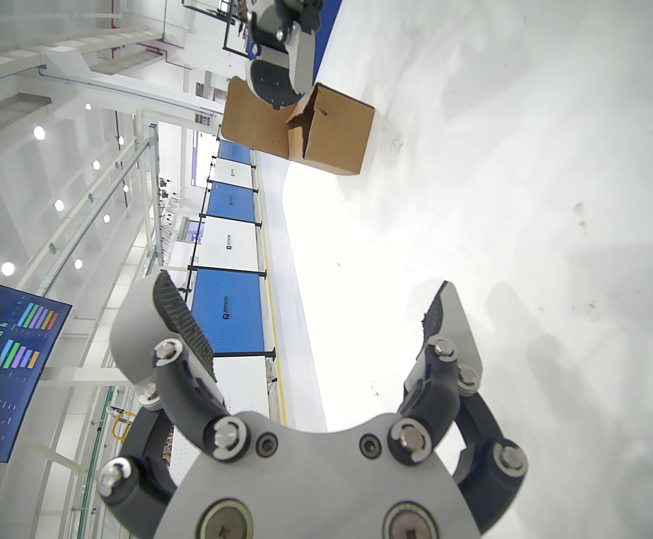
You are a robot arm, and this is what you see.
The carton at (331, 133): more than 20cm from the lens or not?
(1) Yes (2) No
(1) Yes

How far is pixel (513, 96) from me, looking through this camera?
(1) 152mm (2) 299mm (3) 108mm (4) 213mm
(1) 152mm

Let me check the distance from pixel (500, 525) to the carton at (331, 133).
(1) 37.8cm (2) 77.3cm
(1) 37.8cm

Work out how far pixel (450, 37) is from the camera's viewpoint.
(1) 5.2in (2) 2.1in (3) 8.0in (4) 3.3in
(3) 8.0in

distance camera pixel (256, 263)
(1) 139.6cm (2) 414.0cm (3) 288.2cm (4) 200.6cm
(2) 414.0cm

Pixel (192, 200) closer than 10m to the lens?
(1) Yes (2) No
(1) Yes

